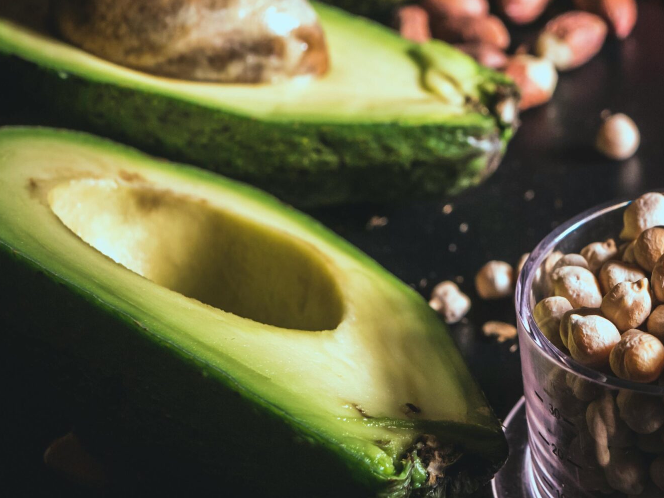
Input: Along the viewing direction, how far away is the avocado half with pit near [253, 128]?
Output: Roughly 36.9 cm from the viewpoint.
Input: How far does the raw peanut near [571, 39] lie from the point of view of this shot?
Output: It's about 43.2 cm away.
